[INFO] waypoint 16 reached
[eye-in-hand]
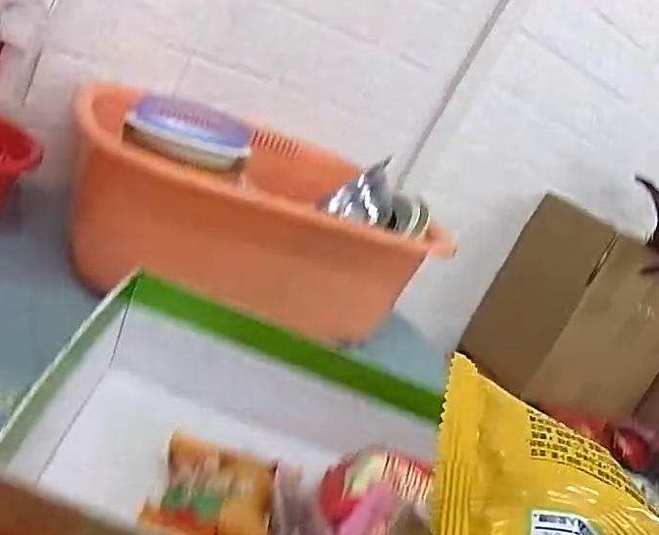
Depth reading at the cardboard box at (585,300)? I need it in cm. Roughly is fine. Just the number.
84
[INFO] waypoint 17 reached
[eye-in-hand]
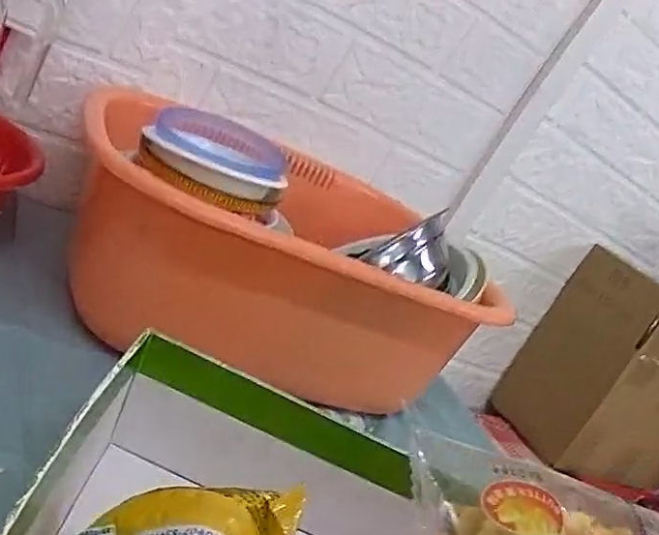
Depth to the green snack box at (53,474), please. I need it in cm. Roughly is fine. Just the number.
23
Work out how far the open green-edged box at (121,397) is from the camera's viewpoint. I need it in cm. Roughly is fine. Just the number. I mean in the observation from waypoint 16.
41
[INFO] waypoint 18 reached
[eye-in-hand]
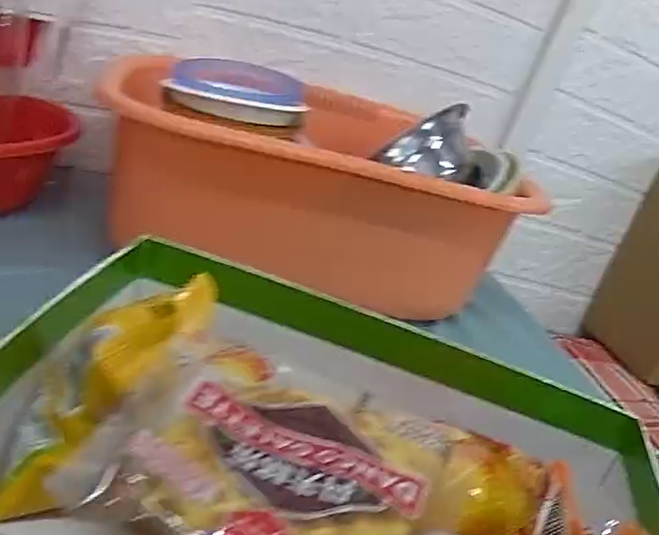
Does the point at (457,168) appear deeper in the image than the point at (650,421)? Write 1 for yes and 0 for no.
0
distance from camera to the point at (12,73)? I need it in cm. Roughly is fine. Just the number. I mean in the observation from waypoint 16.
59
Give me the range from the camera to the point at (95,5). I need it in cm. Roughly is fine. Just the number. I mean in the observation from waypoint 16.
62
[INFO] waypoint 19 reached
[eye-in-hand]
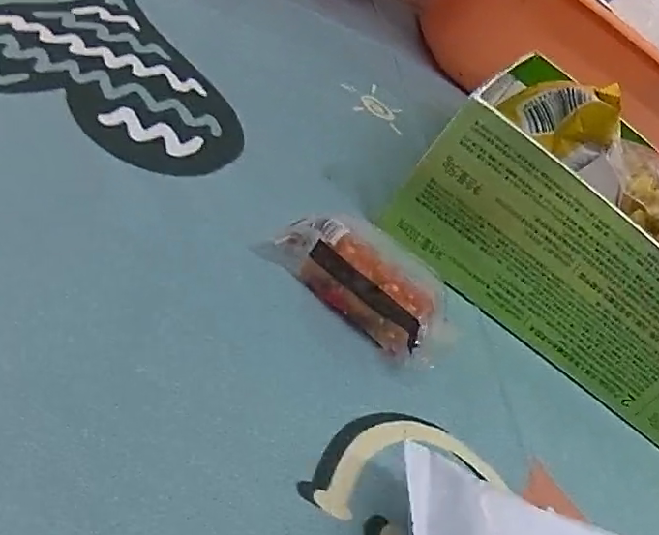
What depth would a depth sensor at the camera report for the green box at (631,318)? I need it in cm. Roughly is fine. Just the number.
26
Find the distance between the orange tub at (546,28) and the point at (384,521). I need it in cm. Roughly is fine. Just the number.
42
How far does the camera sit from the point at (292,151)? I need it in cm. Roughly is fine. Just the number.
31
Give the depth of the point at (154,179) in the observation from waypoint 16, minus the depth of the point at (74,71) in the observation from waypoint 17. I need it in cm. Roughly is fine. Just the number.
-8
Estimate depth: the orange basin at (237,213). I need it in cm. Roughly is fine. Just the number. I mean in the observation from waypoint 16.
49
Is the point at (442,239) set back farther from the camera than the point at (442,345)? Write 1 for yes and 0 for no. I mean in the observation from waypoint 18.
1
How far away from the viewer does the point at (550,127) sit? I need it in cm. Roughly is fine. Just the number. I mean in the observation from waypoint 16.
88
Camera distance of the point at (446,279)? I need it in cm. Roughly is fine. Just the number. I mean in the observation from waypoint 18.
50
